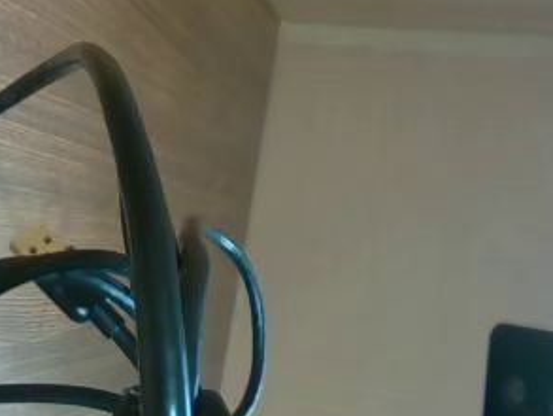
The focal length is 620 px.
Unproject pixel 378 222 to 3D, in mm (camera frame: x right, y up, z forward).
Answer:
(131, -19, 848)

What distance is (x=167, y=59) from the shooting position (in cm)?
55.4

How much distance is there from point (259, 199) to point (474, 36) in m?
0.349

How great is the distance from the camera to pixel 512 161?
0.816 metres

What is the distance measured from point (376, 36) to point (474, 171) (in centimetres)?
22.0

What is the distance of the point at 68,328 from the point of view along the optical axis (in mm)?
462

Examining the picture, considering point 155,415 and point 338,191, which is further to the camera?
point 338,191

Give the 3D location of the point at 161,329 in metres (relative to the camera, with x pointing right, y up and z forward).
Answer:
(-0.015, -0.016, 0.078)

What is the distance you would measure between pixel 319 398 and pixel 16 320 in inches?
21.45

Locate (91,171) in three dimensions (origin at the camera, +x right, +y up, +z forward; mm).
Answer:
(-143, 28, 458)

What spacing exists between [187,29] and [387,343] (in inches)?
19.24

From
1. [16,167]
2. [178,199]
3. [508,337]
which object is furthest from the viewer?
[178,199]

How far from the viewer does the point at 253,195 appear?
88.3 cm

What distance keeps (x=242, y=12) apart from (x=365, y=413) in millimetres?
538

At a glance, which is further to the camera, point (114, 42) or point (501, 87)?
point (501, 87)

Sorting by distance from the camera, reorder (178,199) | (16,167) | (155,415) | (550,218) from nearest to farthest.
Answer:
(155,415)
(16,167)
(178,199)
(550,218)

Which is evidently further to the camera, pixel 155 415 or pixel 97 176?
pixel 97 176

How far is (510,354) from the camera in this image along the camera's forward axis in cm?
21.5

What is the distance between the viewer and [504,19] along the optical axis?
773 millimetres

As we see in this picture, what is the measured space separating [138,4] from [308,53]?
1.381 feet

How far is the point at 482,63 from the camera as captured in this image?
2.714ft

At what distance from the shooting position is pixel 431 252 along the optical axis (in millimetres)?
833

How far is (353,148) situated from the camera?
86.0cm
